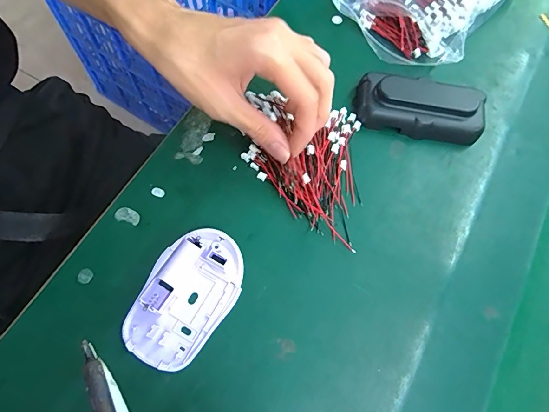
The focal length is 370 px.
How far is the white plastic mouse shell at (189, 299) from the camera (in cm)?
26.0
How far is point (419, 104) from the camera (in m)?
0.30
